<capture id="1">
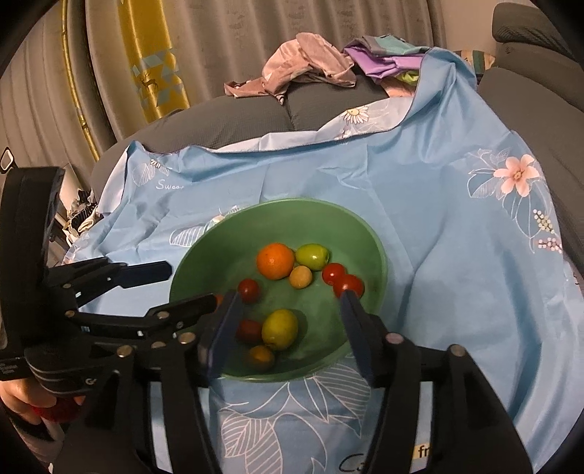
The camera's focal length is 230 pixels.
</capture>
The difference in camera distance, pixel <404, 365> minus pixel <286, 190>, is -35.9 centimeters.
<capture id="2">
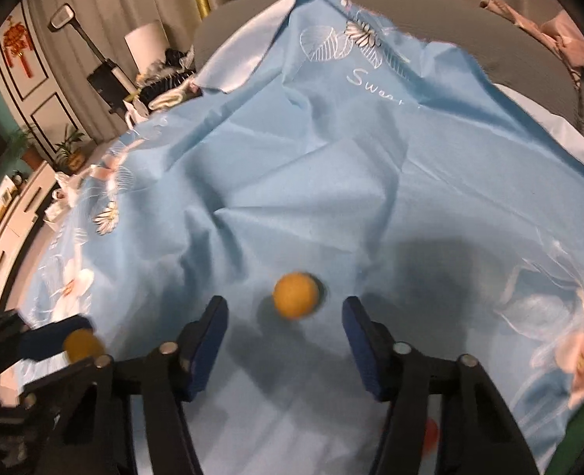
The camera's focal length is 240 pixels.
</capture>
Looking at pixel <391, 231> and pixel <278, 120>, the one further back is pixel <278, 120>.
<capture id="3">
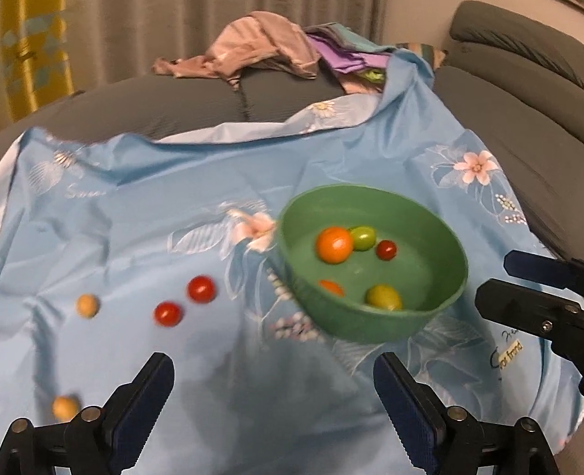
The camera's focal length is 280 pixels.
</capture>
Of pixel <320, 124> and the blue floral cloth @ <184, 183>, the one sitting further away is pixel <320, 124>.
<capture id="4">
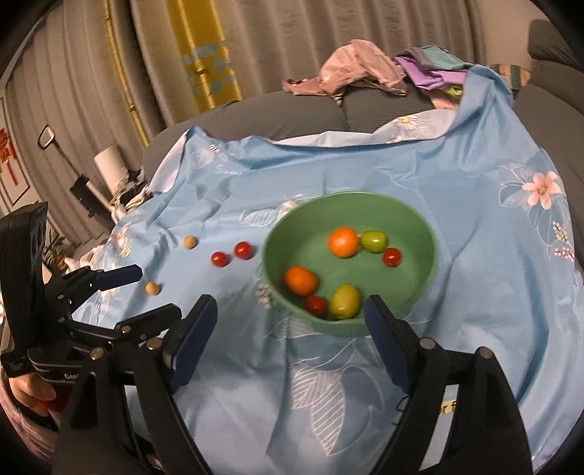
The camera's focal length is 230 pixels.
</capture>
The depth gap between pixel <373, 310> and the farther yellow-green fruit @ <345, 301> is 13.9 centimeters.
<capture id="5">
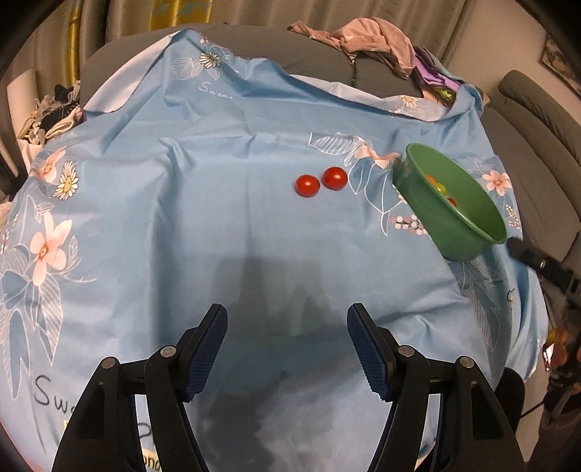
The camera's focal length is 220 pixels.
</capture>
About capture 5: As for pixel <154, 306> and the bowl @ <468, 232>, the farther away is the bowl @ <468, 232>.
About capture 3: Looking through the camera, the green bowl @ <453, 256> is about 28.4 centimeters away.
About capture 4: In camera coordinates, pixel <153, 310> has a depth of 13.0 centimeters.
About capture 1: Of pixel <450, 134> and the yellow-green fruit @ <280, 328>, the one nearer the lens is the yellow-green fruit @ <280, 328>.
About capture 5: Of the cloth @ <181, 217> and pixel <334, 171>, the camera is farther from pixel <334, 171>.
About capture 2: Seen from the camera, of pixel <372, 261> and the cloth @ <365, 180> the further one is the cloth @ <365, 180>.
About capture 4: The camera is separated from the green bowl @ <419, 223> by 24.6 centimeters.
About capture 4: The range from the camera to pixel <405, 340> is 7.3 centimeters.
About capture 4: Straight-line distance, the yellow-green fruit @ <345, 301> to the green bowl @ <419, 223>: 13.3 centimeters.
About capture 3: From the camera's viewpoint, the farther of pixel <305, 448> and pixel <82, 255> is pixel <82, 255>.
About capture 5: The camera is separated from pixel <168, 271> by 16.0 centimeters.
